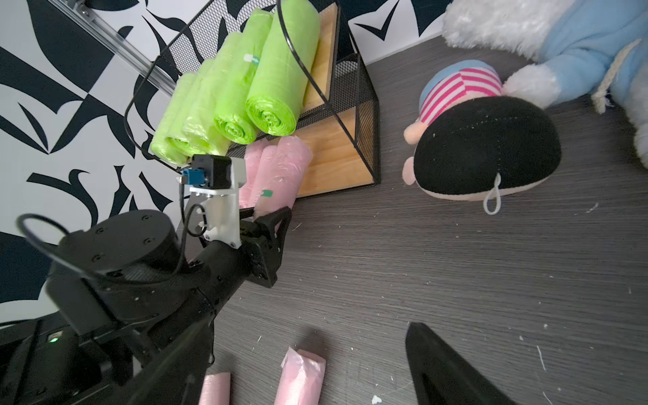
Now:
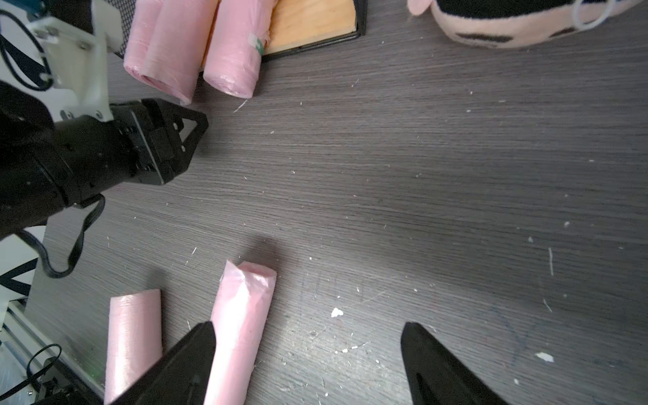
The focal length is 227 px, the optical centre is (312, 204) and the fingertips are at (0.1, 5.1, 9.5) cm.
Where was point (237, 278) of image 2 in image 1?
[298, 362]
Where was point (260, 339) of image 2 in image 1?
out of view
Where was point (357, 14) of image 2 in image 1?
[372, 174]
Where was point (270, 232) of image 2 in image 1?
[319, 324]
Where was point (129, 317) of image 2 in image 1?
[209, 395]
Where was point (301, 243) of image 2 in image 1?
[344, 335]
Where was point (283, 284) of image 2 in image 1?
[331, 371]
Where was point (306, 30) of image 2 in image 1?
[341, 181]
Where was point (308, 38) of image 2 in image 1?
[343, 186]
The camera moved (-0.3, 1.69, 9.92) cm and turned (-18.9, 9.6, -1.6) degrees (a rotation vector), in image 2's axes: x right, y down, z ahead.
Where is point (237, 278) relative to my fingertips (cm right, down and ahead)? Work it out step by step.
In image 1: (298, 362)
Lens distortion: small
Without the rotation = (298, 362) rotated by (18.9, -9.6, 1.6) degrees = (261, 270)
Shift in x = 261 - 237 = 24 px
Pixels from centre = 261 - 312 = -51 px
Depth = (focal length * move right - pixels from centre * move ahead) / shift = (227 * (-0.3) - (-51) * 9.92) / 24 = (-68.1 - (-505.92)) / 24 = 437.82 / 24 = 18.2 cm
Right of the camera ≈ -5.9 cm
Down from the camera ≈ 5.6 cm
From the fingertips = (right, down, depth) - fingertips = (-5.9, 5.6, 18.2) - (0.1, 5.1, 9.5) = (-6.0, 0.5, 8.7) cm
Between the fingers? no
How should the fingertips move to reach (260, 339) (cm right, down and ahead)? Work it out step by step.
In image 1: out of view, so can't triangulate
Depth ≈ 20.4 cm
Right of the camera ≈ -4.6 cm
Down from the camera ≈ 11.3 cm
From the fingertips = (right, down, depth) - fingertips = (-4.6, 11.3, 20.4) - (0.1, 5.1, 9.5) = (-4.7, 6.2, 10.9) cm
Between the fingers? no
